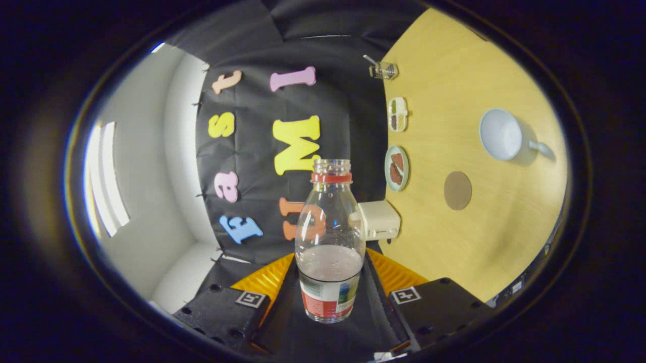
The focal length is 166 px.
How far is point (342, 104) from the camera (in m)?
0.796
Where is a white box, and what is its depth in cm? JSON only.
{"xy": [381, 219], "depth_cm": 63.2}
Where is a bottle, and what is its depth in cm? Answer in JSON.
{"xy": [330, 242], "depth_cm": 11.0}
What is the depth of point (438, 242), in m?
0.391
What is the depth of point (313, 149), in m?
0.891
